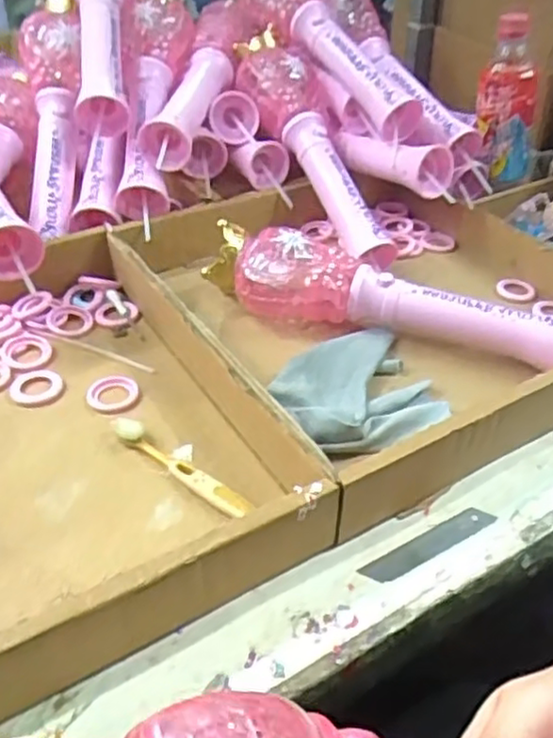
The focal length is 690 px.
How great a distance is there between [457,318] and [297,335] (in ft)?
0.460

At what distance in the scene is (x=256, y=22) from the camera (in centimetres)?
79.6

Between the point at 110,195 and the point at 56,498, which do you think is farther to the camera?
the point at 110,195

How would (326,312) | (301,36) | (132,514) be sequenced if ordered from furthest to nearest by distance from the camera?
(301,36) > (326,312) > (132,514)

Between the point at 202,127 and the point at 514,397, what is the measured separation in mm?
424

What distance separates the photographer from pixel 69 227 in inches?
25.96

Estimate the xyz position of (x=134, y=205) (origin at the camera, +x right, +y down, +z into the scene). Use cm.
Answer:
(-13.5, -15.6, 66.9)

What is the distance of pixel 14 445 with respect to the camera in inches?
19.75

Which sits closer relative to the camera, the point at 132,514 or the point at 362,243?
the point at 132,514

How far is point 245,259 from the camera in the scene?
586 mm

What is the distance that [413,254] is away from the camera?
0.717m

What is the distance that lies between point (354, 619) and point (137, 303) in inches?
13.69

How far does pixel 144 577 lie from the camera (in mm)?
353

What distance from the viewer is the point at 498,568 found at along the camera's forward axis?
1.392ft

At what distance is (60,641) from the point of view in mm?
343

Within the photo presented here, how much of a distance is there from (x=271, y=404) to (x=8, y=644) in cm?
20.4

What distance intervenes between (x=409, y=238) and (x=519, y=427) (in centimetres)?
30.7

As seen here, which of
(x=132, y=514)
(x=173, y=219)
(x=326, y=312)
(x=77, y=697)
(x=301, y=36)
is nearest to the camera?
(x=77, y=697)

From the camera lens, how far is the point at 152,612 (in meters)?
0.371

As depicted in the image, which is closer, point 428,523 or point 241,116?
point 428,523

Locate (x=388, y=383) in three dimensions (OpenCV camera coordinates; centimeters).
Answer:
(9.1, 1.1, 55.1)

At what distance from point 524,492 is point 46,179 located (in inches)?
20.07

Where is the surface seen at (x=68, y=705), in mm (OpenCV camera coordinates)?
(-106, 172, 360)
